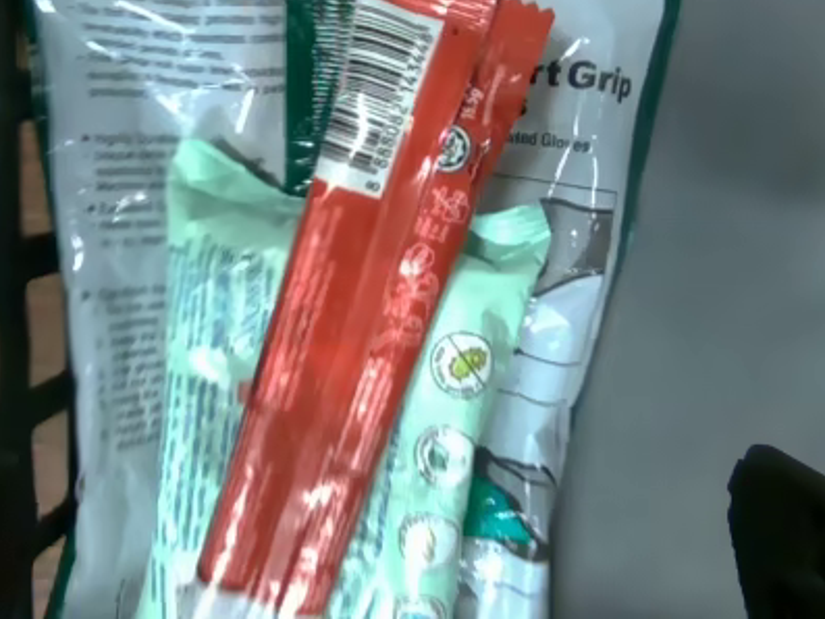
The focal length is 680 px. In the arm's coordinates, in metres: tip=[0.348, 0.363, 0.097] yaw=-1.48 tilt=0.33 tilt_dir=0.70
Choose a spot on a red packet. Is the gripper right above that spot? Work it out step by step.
Red packet: pixel (366, 266)
Where the gripper would land: (415, 395)
Gap right in the picture ≈ -0.009 m
Gap up in the picture ≈ 0.025 m
Picture right, in the arm's axes = (cos(yaw), sin(yaw)) = (cos(-1.48), sin(-1.48)) = (0.091, -0.996)
Picture up, in the arm's axes = (-sin(yaw), cos(yaw)) = (0.996, 0.091)
Move = gap right × picture right + gap up × picture up = -0.009 × (0.091, -0.996) + 0.025 × (0.996, 0.091) = (0.024, 0.011) m
Target = tip + move = (0.348, 0.363) + (0.024, 0.011) = (0.372, 0.374) m
Length of the move = √(0.024² + 0.011²) = 0.026 m
Lined up (within 0.02 m)? 0.026 ≥ 0.02, so no
